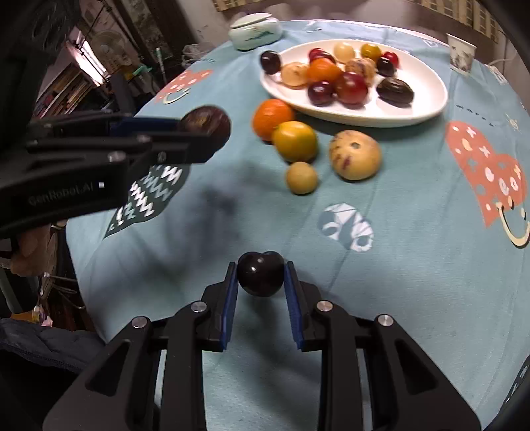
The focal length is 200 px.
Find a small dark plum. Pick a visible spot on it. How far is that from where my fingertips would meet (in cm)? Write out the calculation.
Where the fingertips would meet: pixel (264, 273), depth ~ 12.9 cm
Small dark plum: pixel (261, 273), depth ~ 11.4 cm
Forward = object depth - fingertip depth = 11.4 - 12.9 = -1.5 cm
Right of the fingertips ~ -0.2 cm
Down from the fingertips ~ -0.4 cm
Straight-line distance = sqrt(forward**2 + right**2 + down**2) = sqrt((-1.5)**2 + (-0.2)**2 + (-0.4)**2) = 1.6 cm
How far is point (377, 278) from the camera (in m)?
0.124
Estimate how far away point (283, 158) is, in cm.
18.1
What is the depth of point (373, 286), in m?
0.123
